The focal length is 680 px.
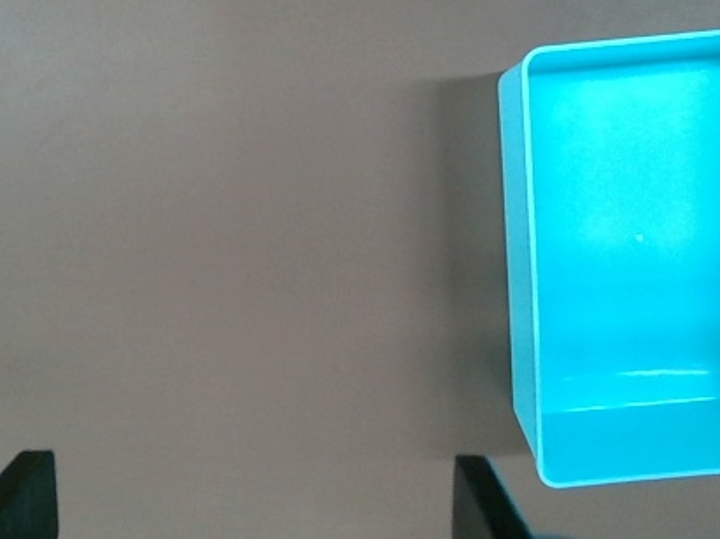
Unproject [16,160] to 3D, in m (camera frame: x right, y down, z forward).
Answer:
(-0.284, -0.090, 0.533)

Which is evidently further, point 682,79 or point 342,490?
point 342,490

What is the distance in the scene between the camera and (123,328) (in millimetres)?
567

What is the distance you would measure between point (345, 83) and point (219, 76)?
10.2cm

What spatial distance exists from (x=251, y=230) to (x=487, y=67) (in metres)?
0.232

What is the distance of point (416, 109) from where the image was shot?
0.545 meters

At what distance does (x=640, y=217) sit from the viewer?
571 mm

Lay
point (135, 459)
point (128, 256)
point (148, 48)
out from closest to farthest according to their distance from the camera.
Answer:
1. point (148, 48)
2. point (128, 256)
3. point (135, 459)

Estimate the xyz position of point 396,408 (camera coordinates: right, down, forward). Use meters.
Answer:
(0.030, 0.118, 0.594)

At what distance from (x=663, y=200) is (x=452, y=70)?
20.2cm

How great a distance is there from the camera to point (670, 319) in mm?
589

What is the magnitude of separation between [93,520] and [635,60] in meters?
0.596

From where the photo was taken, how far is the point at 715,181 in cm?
56.8

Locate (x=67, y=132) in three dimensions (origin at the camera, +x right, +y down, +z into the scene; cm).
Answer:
(-24.0, -11.3, 53.1)

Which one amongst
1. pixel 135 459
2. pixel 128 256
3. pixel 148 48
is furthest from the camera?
pixel 135 459

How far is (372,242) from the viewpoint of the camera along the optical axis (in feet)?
1.851

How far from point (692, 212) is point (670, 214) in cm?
1.9

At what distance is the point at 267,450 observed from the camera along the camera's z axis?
1.953 ft

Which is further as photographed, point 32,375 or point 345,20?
point 32,375

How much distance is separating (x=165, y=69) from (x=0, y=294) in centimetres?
23.8

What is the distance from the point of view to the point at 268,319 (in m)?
0.572

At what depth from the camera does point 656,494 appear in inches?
24.40

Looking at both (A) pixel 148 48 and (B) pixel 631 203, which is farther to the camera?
(B) pixel 631 203
